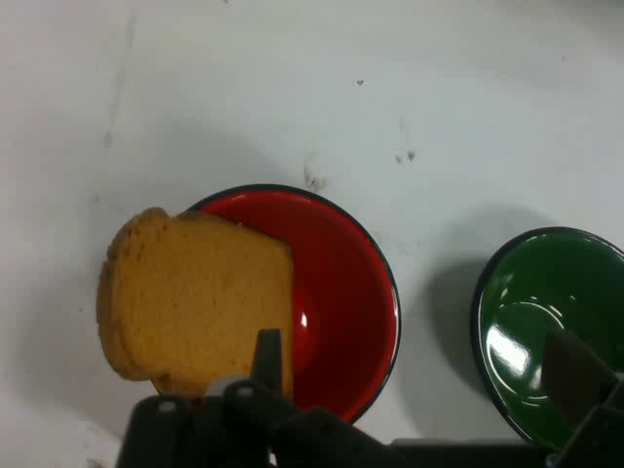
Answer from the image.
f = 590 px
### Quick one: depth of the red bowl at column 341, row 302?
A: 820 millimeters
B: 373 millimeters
B: 373 millimeters

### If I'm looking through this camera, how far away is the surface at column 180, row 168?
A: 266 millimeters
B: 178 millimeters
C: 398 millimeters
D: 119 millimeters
C: 398 millimeters

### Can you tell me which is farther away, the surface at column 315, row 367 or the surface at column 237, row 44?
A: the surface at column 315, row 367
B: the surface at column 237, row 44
B: the surface at column 237, row 44

